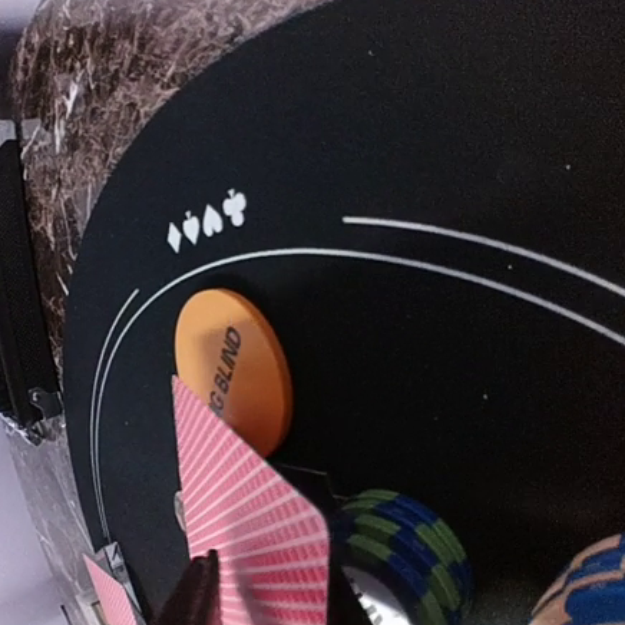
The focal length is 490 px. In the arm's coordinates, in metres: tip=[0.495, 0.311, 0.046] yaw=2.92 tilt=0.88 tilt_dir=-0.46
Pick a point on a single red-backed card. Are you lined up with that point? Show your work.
Single red-backed card: pixel (254, 532)
Going straight down, the gripper lands at: (263, 575)
Gap right in the picture ≈ 0.000 m
Gap up in the picture ≈ 0.013 m
Picture right, in the arm's axes = (cos(yaw), sin(yaw)) = (cos(2.92), sin(2.92)) = (-0.976, 0.220)
Picture up, in the arm's axes = (-sin(yaw), cos(yaw)) = (-0.220, -0.976)
Move = gap right × picture right + gap up × picture up = 0.000 × (-0.976, 0.220) + 0.013 × (-0.220, -0.976) = (-0.003, -0.013) m
Goal = tip + move = (0.495, 0.311) + (-0.003, -0.013) = (0.492, 0.298) m
Length of the move = √((-0.003)² + (-0.013)²) = 0.013 m
Lined up (within 0.02 m)? 0.013 < 0.02, so yes
